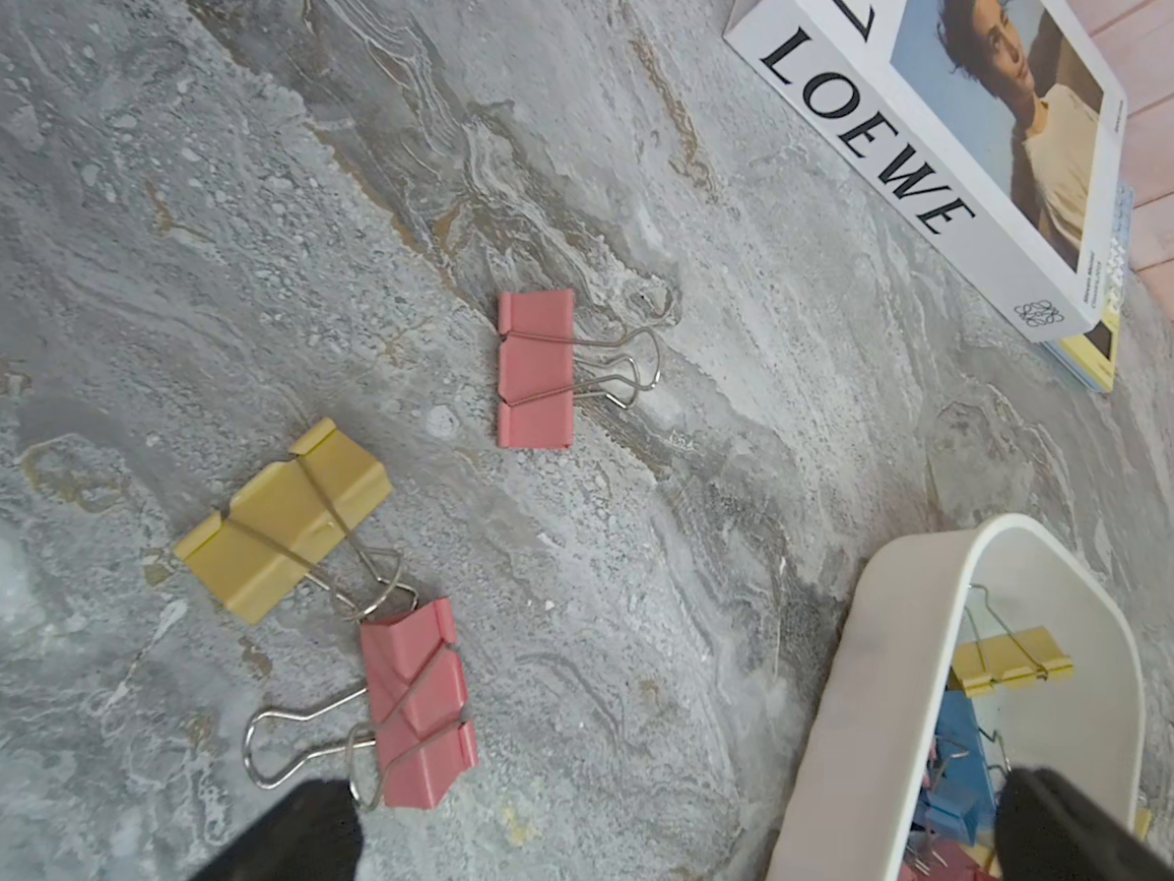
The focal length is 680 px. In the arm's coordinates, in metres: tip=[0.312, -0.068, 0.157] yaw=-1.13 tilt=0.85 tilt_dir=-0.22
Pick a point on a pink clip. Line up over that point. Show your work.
Pink clip: pixel (419, 694)
Where the gripper would land: (428, 660)
Gap right in the picture ≈ -0.003 m
Gap up in the picture ≈ -0.008 m
Picture right, in the arm's axes = (cos(yaw), sin(yaw)) = (cos(-1.13), sin(-1.13)) = (0.427, -0.904)
Picture up, in the arm's axes = (-sin(yaw), cos(yaw)) = (0.904, 0.427)
Move = gap right × picture right + gap up × picture up = -0.003 × (0.427, -0.904) + (-0.008) × (0.904, 0.427) = (-0.009, -0.001) m
New position = tip + move = (0.312, -0.068) + (-0.009, -0.001) = (0.303, -0.069) m
Length of the move = √((-0.009)² + (-0.001)²) = 0.009 m
Lined up before moving (within 0.02 m)? 0.009 < 0.02, so yes
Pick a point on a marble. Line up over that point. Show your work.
Marble: pixel (161, 131)
Where the gripper would land: (428, 660)
Gap right in the picture ≈ -0.076 m
Gap up in the picture ≈ 0.139 m
Picture right, in the arm's axes = (cos(yaw), sin(yaw)) = (cos(-1.13), sin(-1.13)) = (0.427, -0.904)
Picture up, in the arm's axes = (-sin(yaw), cos(yaw)) = (0.904, 0.427)
Move = gap right × picture right + gap up × picture up = -0.076 × (0.427, -0.904) + 0.139 × (0.904, 0.427) = (0.093, 0.128) m
New position = tip + move = (0.312, -0.068) + (0.093, 0.128) = (0.405, 0.060) m
Length of the move = √(0.093² + 0.128²) = 0.158 m
Lined up before moving (within 0.02 m)? 0.158 ≥ 0.02, so no
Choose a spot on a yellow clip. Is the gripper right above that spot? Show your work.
Yellow clip: pixel (277, 516)
Where the gripper would land: (428, 660)
Gap right in the picture ≈ -0.042 m
Gap up in the picture ≈ 0.038 m
Picture right, in the arm's axes = (cos(yaw), sin(yaw)) = (cos(-1.13), sin(-1.13)) = (0.427, -0.904)
Picture up, in the arm's axes = (-sin(yaw), cos(yaw)) = (0.904, 0.427)
Move = gap right × picture right + gap up × picture up = -0.042 × (0.427, -0.904) + 0.038 × (0.904, 0.427) = (0.016, 0.054) m
New position = tip + move = (0.312, -0.068) + (0.016, 0.054) = (0.328, -0.014) m
Length of the move = √(0.016² + 0.054²) = 0.056 m
Lined up (within 0.02 m)? 0.056 ≥ 0.02, so no
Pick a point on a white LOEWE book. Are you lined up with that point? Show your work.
White LOEWE book: pixel (907, 25)
Where the gripper would land: (428, 660)
Gap right in the picture ≈ 0.199 m
Gap up in the picture ≈ 0.256 m
Picture right, in the arm's axes = (cos(yaw), sin(yaw)) = (cos(-1.13), sin(-1.13)) = (0.427, -0.904)
Picture up, in the arm's axes = (-sin(yaw), cos(yaw)) = (0.904, 0.427)
Move = gap right × picture right + gap up × picture up = 0.199 × (0.427, -0.904) + 0.256 × (0.904, 0.427) = (0.316, -0.071) m
New position = tip + move = (0.312, -0.068) + (0.316, -0.071) = (0.628, -0.139) m
Length of the move = √(0.316² + (-0.071)²) = 0.324 m
Lined up (within 0.02 m)? 0.324 ≥ 0.02, so no
